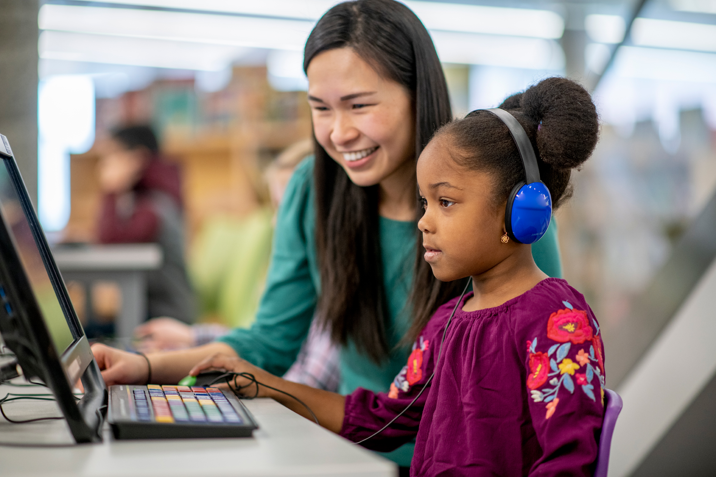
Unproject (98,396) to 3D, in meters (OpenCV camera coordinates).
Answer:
(-0.33, 0.20, 0.80)

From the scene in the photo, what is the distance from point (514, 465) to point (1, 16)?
5.39 feet

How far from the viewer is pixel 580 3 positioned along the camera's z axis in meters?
4.04

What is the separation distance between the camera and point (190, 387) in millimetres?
888

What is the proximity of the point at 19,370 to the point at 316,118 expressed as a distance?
0.66m

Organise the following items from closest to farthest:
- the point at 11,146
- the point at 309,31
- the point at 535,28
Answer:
the point at 309,31
the point at 11,146
the point at 535,28

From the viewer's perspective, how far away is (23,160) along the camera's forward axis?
1.61 m

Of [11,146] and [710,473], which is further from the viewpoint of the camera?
[11,146]

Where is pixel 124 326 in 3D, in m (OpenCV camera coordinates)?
(-0.90, 0.34, 2.46)

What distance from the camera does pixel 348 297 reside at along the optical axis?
1.19 metres

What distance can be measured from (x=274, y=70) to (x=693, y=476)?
12.6ft

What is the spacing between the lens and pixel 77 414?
0.61 meters

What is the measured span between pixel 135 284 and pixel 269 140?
2.16m

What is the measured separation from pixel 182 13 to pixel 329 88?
10.7ft

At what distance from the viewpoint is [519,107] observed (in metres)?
0.91

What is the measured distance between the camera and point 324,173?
127 centimetres

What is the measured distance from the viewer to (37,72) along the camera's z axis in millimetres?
1691

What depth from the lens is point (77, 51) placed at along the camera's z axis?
183 inches

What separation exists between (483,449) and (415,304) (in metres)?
0.36

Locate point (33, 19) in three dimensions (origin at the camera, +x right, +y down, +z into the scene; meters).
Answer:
(-0.85, -0.57, 1.67)

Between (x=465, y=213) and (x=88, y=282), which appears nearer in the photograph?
(x=465, y=213)

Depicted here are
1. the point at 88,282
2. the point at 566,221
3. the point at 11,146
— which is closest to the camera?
the point at 11,146

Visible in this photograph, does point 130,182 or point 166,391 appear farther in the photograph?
point 130,182
